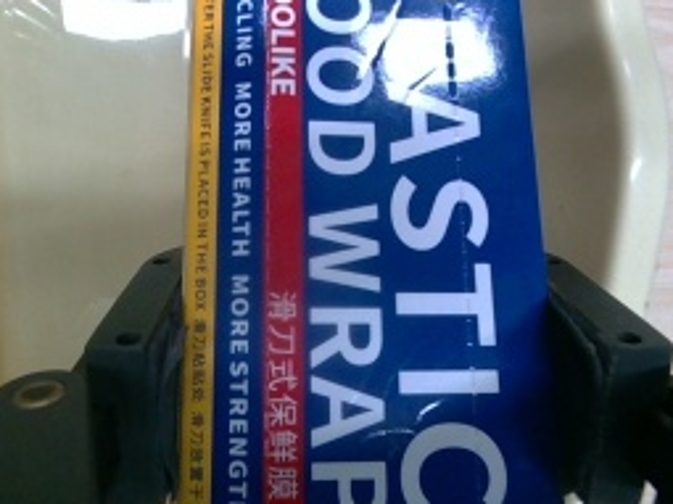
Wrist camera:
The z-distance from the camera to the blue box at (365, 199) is 8.5 cm.
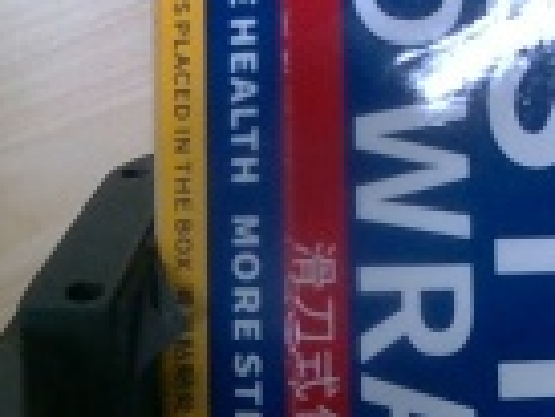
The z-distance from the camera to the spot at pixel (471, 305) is 8.2 cm.
